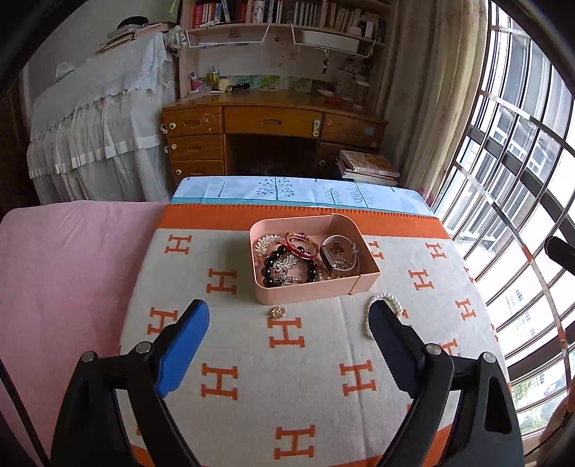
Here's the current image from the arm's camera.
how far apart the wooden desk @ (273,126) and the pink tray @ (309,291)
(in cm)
~95 cm
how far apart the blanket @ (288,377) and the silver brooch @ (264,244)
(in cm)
~20 cm
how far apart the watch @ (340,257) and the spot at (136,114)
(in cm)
~119 cm
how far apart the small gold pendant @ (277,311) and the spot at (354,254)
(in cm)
~15 cm
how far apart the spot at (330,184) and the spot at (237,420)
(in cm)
~52 cm
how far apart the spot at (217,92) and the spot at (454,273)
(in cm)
~145 cm
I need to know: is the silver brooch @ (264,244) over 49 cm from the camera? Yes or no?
no
